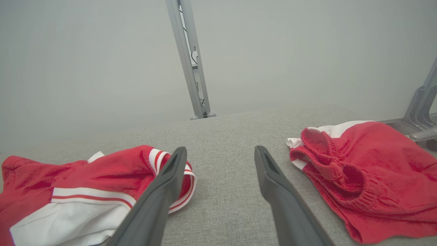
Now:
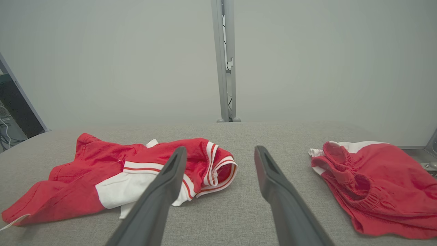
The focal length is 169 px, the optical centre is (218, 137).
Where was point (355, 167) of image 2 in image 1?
[342, 156]
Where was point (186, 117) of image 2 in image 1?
[156, 119]
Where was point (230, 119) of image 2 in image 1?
[205, 115]
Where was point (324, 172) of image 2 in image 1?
[306, 166]
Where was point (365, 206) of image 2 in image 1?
[360, 206]
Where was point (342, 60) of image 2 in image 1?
[313, 38]
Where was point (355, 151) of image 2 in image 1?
[339, 135]
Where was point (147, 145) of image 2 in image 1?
[89, 160]
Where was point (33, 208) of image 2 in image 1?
out of view
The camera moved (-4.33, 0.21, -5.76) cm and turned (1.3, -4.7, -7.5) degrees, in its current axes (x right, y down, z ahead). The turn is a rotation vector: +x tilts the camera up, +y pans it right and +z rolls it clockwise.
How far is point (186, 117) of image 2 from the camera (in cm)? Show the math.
In image 1: (156, 119)
Lens distortion: small
Corrected for the turn = (156, 119) rotated by (-1.3, 4.7, 7.5) degrees = (174, 116)
Parallax in x = 174 - 186 = -12 px
Pixels from centre = 174 - 218 = -44 px
Depth = (focal length * move right - pixels from centre * move ahead) / parallax = (169 * (-4.33) - (-44) * (-5.76)) / (-12) = (-731.77 - 253.44) / (-12) = -985.21 / (-12) = 82.1 cm
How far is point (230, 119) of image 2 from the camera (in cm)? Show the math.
In image 1: (205, 115)
Lens distortion: small
Corrected for the turn = (205, 115) rotated by (-1.3, 4.7, 7.5) degrees = (222, 118)
Parallax in x = 222 - 230 = -8 px, too small to triangulate
Estimated depth: about 82.1 cm
